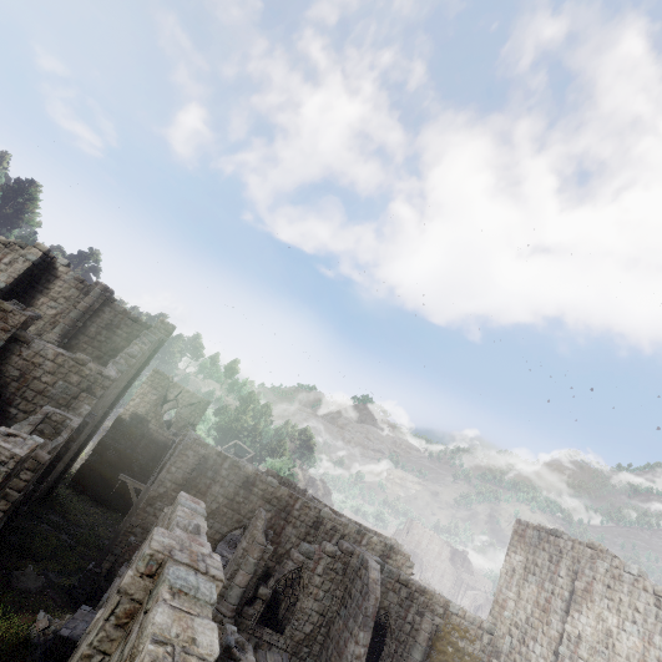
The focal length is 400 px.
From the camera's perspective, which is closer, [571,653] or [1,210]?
[571,653]

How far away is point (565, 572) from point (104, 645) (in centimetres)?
2386

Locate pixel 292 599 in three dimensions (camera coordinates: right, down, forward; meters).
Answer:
(-2.14, 15.11, 23.58)

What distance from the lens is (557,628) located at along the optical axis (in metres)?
20.6

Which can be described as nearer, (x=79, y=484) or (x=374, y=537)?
(x=374, y=537)

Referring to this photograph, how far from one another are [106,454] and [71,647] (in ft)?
75.8

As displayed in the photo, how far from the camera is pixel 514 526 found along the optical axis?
25.7 metres

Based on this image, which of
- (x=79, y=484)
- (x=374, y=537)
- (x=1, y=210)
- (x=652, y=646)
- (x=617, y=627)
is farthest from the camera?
(x=1, y=210)

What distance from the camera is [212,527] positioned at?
22955 mm

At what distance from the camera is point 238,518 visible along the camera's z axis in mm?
23497

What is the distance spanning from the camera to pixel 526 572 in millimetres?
23741

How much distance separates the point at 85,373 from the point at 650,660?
27.5m

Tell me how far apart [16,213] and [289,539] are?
186 feet

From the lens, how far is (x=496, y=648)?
894 inches

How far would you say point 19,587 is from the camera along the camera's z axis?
16055 millimetres

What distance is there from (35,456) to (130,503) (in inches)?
909

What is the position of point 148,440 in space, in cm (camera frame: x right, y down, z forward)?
(-1540, 922, 3493)

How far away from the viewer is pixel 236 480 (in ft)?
78.2

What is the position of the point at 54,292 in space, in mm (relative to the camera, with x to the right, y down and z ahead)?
(-18811, -2705, 27619)

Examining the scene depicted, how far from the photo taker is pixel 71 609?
16732mm

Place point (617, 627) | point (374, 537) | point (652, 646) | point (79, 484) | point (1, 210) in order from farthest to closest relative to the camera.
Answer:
point (1, 210), point (79, 484), point (374, 537), point (617, 627), point (652, 646)

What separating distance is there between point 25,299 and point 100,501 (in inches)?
654
